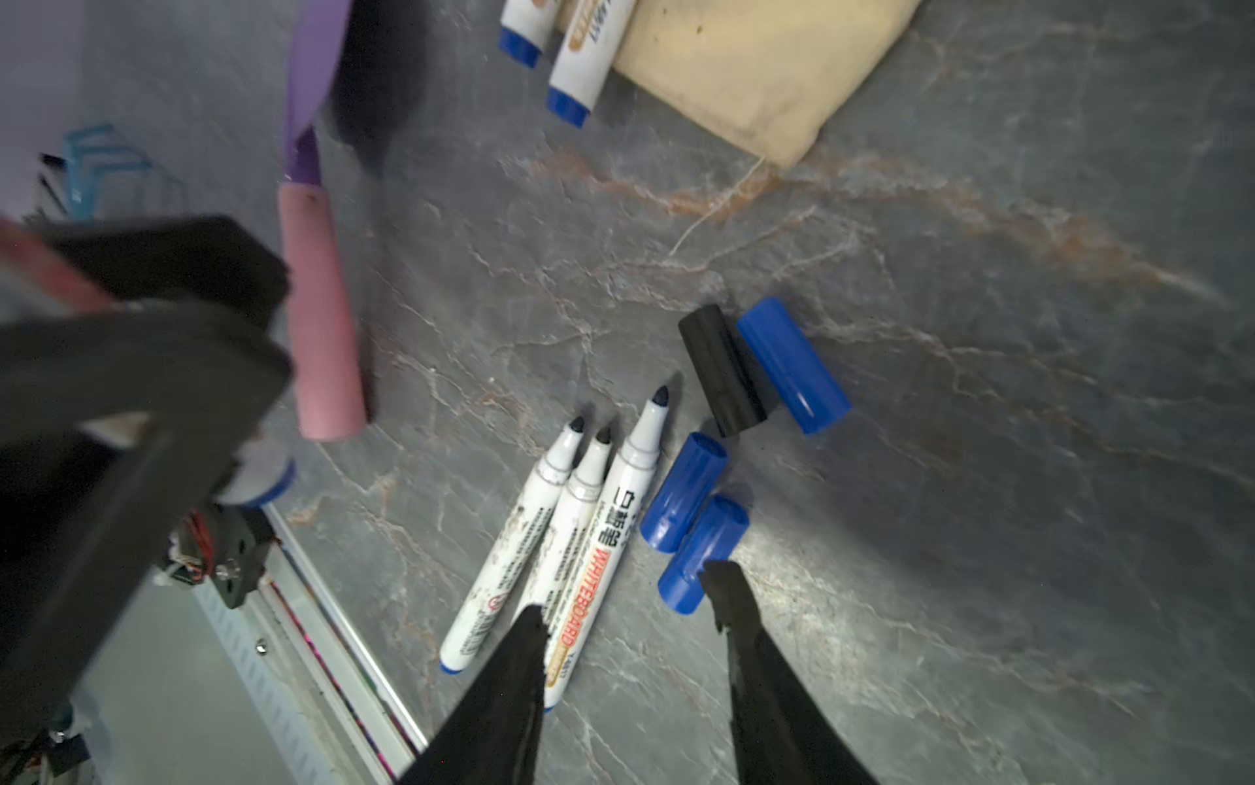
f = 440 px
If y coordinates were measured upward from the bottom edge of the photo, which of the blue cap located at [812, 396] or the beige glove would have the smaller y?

the blue cap

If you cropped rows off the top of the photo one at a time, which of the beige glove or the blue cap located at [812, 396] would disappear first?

the beige glove

